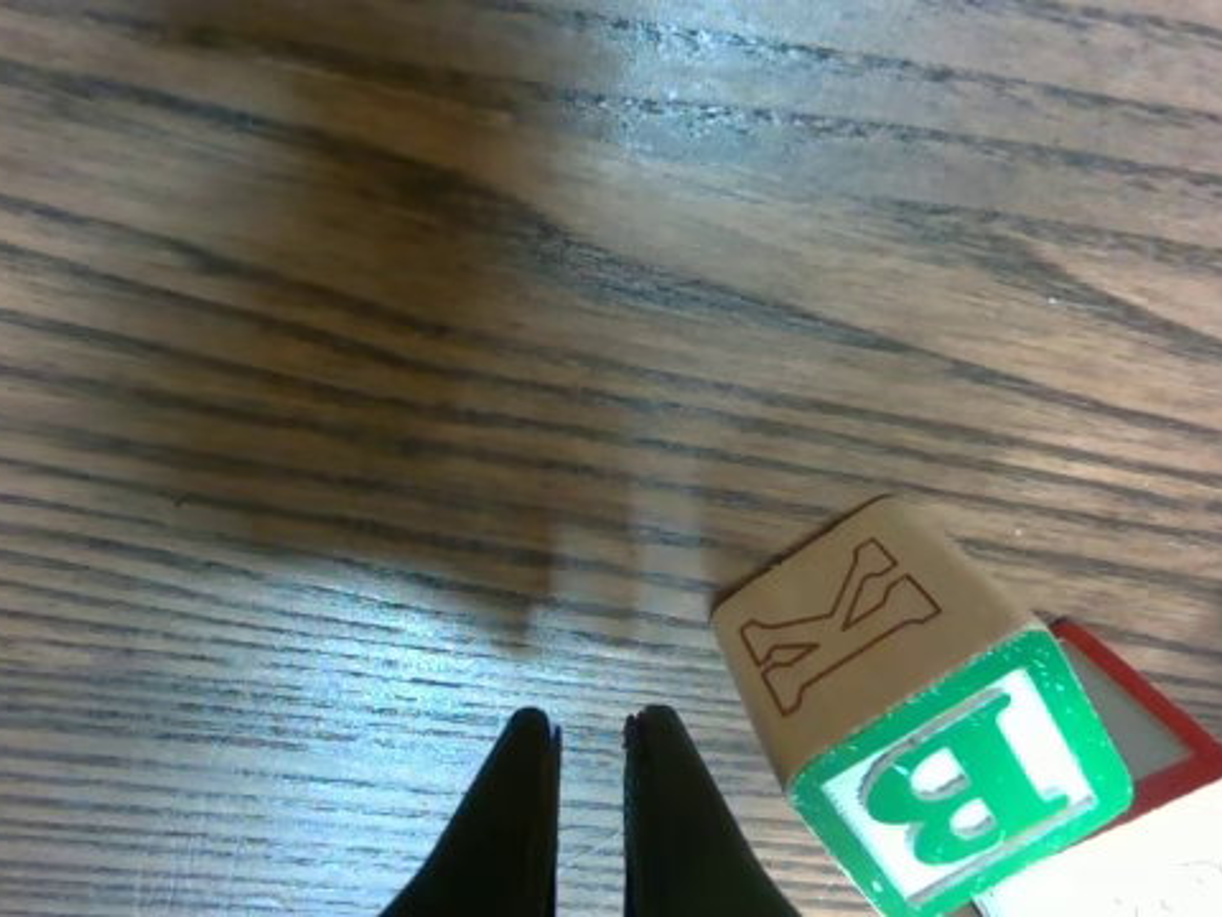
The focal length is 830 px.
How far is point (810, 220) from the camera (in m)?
0.091
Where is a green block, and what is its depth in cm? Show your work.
Position in the image: (976, 780)
Edge pixels: (838, 859), (1091, 711)
Span in the image = sqrt((1091 - 838)^2 + (859 - 711)^2) = 293 px
True span ≈ 2.9 cm
Depth = focal length * true span / span in the image = 830 * 2.9 / 293 = 8.2 cm
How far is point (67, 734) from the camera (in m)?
0.103
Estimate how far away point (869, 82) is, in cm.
8.6
